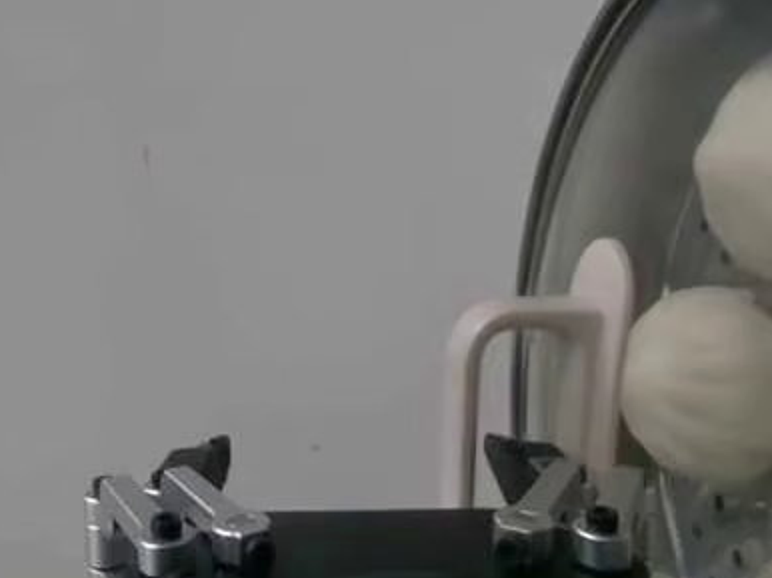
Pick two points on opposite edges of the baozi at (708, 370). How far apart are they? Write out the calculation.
Actual size ≈ 7.6 cm
Opposite edges: (708, 287), (708, 485)
Size in the image = 485 - 287 = 198 px
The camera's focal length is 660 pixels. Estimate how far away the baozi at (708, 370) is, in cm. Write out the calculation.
Depth = focal length × actual size / size in the image = 660 × 7.6 / 198 = 25.3 cm
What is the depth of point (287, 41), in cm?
50.9
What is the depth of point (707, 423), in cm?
24.0
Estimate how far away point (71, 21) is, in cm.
50.2
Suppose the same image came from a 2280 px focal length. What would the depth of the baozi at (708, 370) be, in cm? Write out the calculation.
Depth = focal length × actual size / size in the image = 2280 × 7.6 / 198 = 87.5 cm
